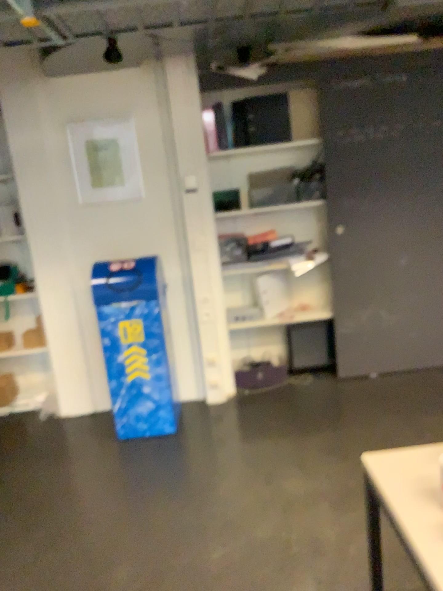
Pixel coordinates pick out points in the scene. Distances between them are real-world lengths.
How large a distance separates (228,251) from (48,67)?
1.55 m

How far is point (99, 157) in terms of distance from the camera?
3.17m

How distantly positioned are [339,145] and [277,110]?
47 centimetres

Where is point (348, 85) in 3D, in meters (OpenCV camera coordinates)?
(0.79, -1.31, 3.17)

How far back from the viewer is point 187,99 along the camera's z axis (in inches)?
121

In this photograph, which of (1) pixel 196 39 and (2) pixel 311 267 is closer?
(1) pixel 196 39

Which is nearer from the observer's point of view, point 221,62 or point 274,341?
point 221,62

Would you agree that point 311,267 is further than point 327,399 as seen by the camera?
Yes

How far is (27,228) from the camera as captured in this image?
3252 mm

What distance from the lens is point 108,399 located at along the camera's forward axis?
346 centimetres

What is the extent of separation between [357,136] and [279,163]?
1.90 ft

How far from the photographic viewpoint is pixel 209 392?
3.47 metres

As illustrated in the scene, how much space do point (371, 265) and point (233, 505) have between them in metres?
1.87

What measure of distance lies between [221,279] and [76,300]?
39.5 inches

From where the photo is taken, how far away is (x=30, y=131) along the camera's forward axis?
310 centimetres

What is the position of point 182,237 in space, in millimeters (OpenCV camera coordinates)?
(-259, -361, 3238)

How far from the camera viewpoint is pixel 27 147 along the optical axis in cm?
312

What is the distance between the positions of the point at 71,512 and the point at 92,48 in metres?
2.27

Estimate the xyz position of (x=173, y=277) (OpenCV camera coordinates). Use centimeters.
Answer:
(-33, -11, 333)

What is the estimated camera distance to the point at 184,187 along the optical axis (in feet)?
10.3

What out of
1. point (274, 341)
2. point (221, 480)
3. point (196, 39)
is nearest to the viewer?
point (196, 39)

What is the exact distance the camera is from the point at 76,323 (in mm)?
3365

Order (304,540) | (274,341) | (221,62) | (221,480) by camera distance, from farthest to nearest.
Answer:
(274,341) > (221,62) > (221,480) > (304,540)
